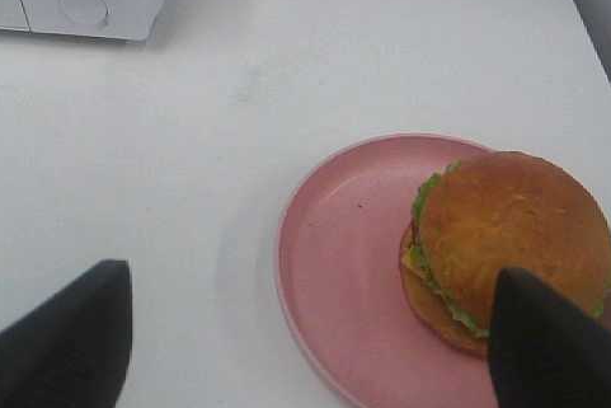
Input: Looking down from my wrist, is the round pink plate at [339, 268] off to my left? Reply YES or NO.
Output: NO
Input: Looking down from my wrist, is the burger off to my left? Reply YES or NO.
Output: NO
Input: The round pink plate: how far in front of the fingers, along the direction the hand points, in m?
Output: 0.237 m
